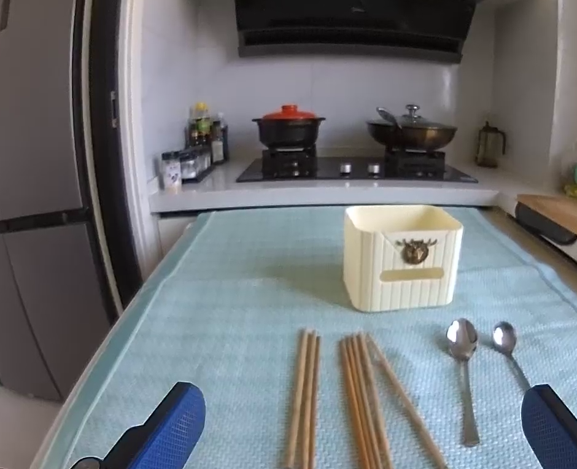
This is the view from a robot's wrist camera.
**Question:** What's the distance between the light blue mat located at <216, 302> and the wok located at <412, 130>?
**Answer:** The vector from the light blue mat located at <216, 302> to the wok located at <412, 130> has a length of 863 millimeters.

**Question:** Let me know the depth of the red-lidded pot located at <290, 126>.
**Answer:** In this image, the depth of the red-lidded pot located at <290, 126> is roughly 1220 millimeters.

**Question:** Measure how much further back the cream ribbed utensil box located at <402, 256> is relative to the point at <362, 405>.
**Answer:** The cream ribbed utensil box located at <402, 256> is farther from the camera than the point at <362, 405> by 149 millimeters.

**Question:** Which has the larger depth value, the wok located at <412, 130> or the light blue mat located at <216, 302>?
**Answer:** From the camera's viewpoint, the farther of the wok located at <412, 130> and the light blue mat located at <216, 302> is the wok.

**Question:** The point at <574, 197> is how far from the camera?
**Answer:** In this image, the depth of the point at <574, 197> is roughly 958 millimeters.

